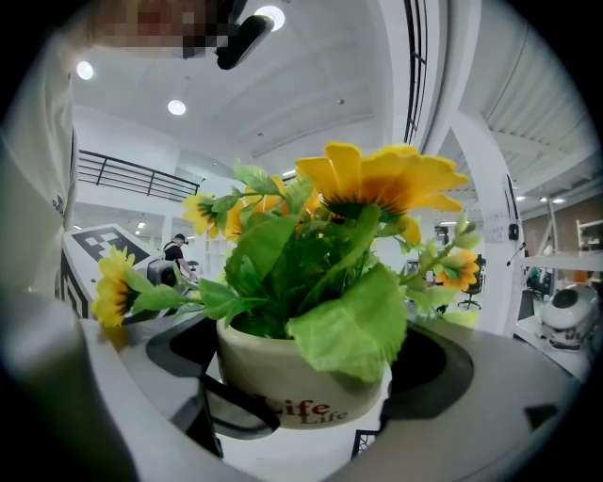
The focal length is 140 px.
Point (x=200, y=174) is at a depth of 4.57 m.
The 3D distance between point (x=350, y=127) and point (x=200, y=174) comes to 5.98 m.
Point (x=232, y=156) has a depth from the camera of 5.14 m.
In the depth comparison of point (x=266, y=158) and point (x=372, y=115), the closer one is point (x=372, y=115).
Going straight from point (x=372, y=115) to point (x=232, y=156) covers 5.67 m.
